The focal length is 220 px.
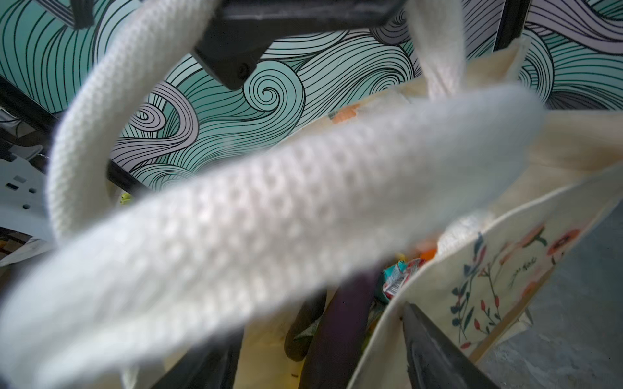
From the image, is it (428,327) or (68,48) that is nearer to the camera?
(428,327)

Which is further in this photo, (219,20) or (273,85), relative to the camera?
(273,85)

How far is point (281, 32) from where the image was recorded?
6.6cm

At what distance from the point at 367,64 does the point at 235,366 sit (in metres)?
0.57

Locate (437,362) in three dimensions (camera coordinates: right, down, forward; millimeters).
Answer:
(36, 49, 67)

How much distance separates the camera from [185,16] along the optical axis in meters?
0.06

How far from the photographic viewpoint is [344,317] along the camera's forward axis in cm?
24.0

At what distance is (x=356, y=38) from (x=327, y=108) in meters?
0.16

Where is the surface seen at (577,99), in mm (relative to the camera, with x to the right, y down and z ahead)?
(479, -161, 407)

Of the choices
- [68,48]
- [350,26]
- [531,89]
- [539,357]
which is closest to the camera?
[350,26]

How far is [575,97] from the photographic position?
409 millimetres

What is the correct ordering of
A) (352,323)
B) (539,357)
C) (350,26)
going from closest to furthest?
(350,26), (352,323), (539,357)

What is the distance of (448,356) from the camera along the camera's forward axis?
0.06 metres

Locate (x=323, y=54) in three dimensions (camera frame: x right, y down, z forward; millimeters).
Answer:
(9, -287, 489)

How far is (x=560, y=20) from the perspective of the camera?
40.0 centimetres

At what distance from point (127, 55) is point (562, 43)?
65.1 centimetres

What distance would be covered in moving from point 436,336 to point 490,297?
9.4 centimetres

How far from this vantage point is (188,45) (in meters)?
0.07

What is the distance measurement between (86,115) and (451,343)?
0.12m

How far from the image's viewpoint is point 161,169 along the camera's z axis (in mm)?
648

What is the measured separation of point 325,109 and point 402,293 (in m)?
0.55

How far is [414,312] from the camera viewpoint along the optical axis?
0.08 metres
